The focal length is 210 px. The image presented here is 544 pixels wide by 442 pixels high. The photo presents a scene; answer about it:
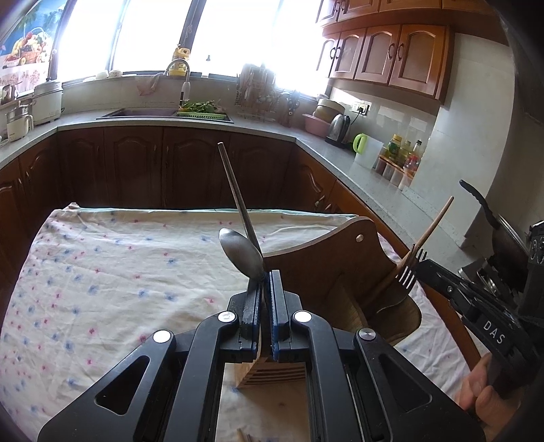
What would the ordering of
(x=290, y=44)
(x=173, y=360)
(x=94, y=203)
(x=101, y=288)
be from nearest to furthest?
(x=173, y=360)
(x=101, y=288)
(x=94, y=203)
(x=290, y=44)

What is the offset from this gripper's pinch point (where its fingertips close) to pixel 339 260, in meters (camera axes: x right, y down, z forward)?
(0.060, -0.006, 0.021)

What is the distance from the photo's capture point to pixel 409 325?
0.449 ft

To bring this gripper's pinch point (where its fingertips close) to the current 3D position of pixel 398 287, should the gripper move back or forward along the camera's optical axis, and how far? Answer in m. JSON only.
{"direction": "forward", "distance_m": 0.032}

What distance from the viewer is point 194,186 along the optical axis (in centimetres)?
114.6

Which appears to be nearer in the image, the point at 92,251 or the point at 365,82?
the point at 92,251

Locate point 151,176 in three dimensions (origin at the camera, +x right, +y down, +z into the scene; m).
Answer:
(-0.616, -0.257, 1.036)

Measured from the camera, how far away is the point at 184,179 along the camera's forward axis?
3.612 feet

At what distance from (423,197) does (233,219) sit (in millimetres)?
780

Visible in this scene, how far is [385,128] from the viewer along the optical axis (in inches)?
42.73

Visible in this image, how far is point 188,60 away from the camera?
3.755 feet

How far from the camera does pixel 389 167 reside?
0.87 m

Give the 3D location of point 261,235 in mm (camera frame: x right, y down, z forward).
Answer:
(-1, 23, 391)

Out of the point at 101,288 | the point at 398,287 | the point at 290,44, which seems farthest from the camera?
the point at 290,44

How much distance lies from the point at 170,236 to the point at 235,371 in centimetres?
24.0

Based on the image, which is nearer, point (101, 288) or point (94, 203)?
point (101, 288)

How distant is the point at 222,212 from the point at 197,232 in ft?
0.22

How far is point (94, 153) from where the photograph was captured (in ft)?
2.76

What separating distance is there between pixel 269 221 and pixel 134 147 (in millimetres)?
927

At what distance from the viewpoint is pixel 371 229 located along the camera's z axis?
0.470 ft

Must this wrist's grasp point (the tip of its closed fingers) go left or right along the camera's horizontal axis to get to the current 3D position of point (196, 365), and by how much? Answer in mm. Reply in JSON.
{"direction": "left", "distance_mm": 20}

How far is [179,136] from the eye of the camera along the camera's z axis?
3.121ft

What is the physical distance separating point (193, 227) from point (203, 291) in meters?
0.14

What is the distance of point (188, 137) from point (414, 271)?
3.548ft

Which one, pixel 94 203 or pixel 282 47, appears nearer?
pixel 94 203

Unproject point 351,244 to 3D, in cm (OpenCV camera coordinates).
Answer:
(6.6, 1.6, 14.6)

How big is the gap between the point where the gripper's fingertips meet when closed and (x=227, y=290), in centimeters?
16.6
